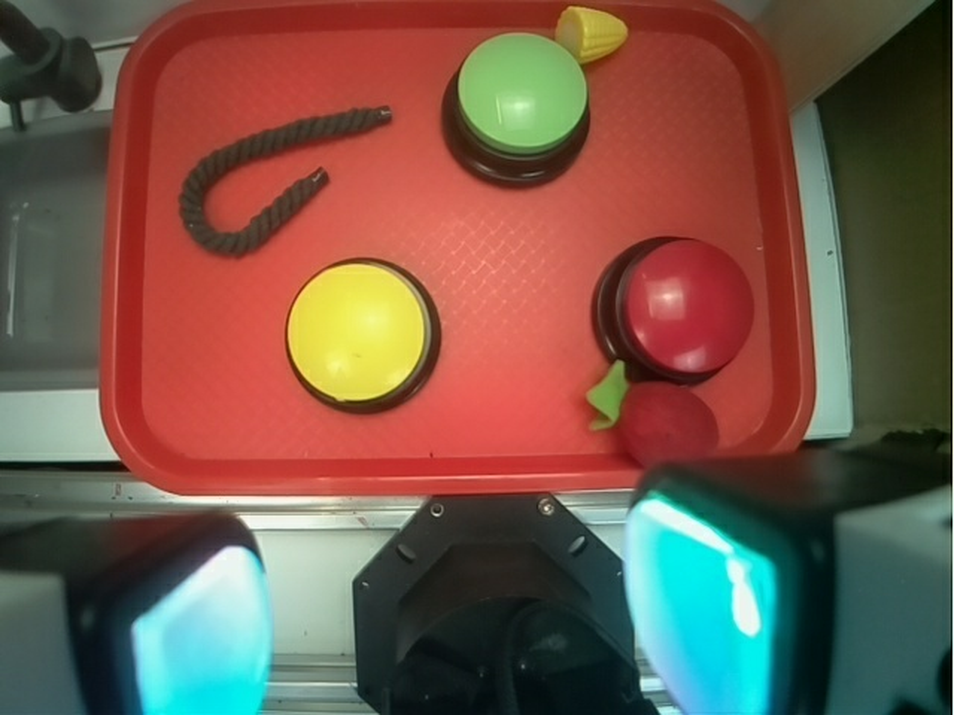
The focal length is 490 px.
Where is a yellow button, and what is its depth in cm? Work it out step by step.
Position in the image: (361, 329)
Edges: (362, 259), (362, 411)
Apparent span = 411 - 259 = 152 px
Physical span ≈ 8.0 cm
Depth = focal length × physical span / apparent span = 490 × 8.0 / 152 = 25.8 cm
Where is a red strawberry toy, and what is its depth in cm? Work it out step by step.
Position in the image: (668, 422)
Edges: (619, 431), (711, 411)
Apparent span = √((711 - 619)² + (431 - 411)²) = 94 px
Physical span ≈ 4.9 cm
Depth = focal length × physical span / apparent span = 490 × 4.9 / 94 = 25.5 cm
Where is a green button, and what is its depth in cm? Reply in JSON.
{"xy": [520, 100], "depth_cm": 25.9}
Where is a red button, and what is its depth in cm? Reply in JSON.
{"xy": [687, 304], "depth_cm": 24.7}
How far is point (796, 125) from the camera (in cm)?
29.9
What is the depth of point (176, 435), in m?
0.281
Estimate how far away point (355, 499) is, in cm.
27.8
